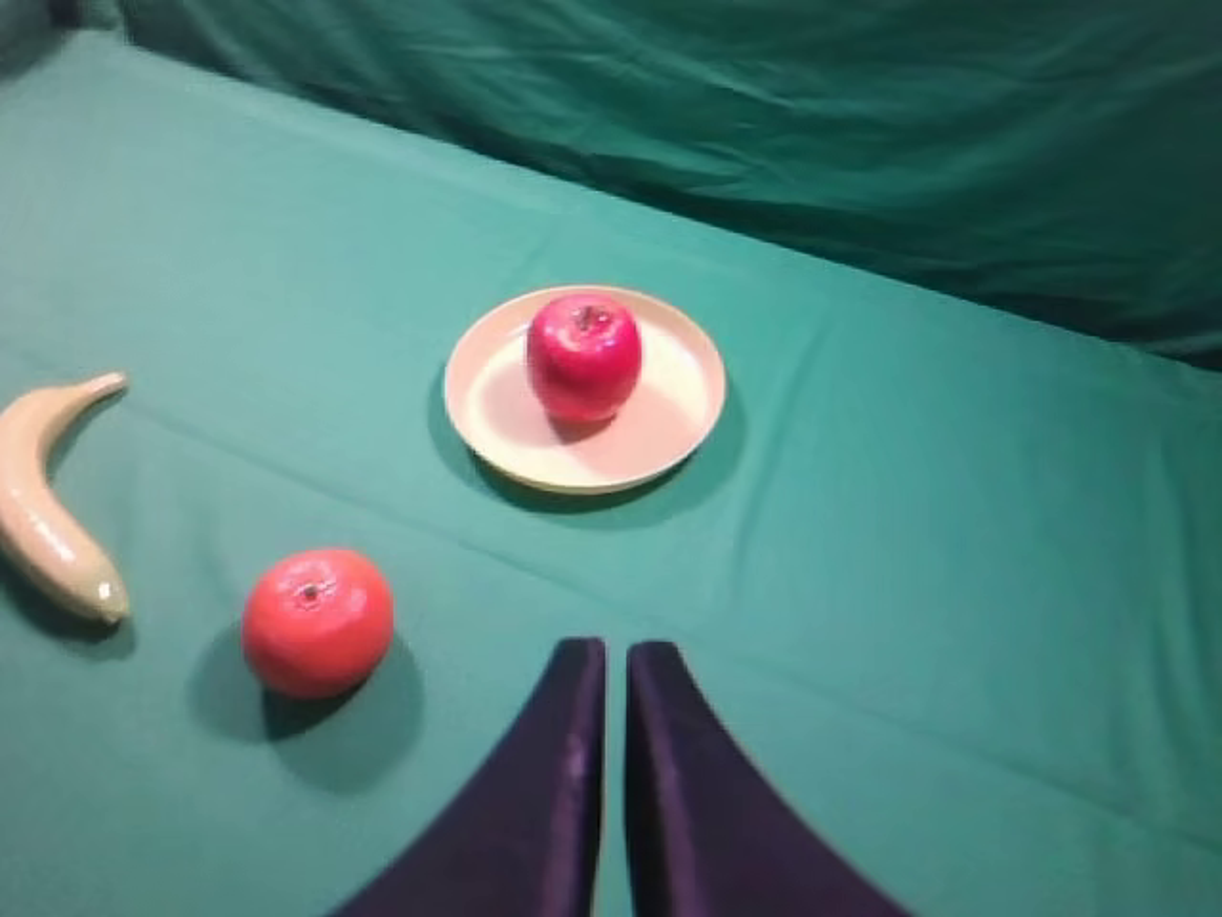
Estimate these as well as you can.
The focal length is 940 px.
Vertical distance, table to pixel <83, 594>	0.024 m
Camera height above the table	0.470 m
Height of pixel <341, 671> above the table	0.034 m
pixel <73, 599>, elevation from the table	0.020 m
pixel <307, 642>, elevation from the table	0.051 m
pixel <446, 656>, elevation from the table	0.000 m
